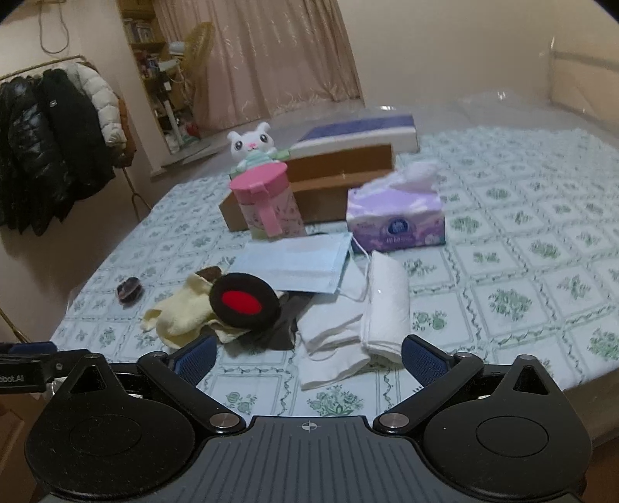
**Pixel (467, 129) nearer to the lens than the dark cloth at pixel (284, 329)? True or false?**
False.

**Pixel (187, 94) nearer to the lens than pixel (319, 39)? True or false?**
False.

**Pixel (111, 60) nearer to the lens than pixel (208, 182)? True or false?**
False.

